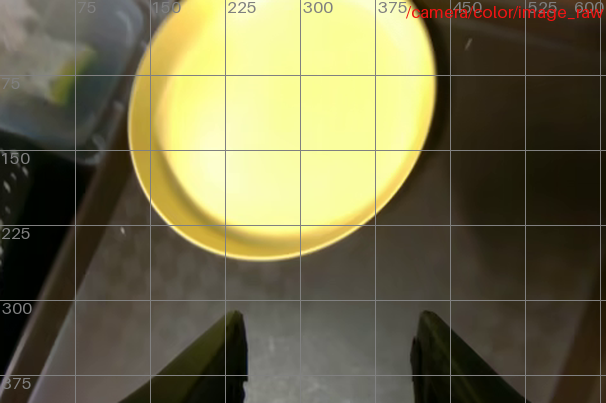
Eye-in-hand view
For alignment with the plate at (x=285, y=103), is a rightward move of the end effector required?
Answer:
no
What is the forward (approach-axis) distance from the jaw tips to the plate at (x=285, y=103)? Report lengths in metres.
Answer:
0.179 m forward.
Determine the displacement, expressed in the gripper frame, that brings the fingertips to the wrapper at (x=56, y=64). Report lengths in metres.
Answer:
Head 0.178 m to the left, 0.039 m up and 0.207 m forward.
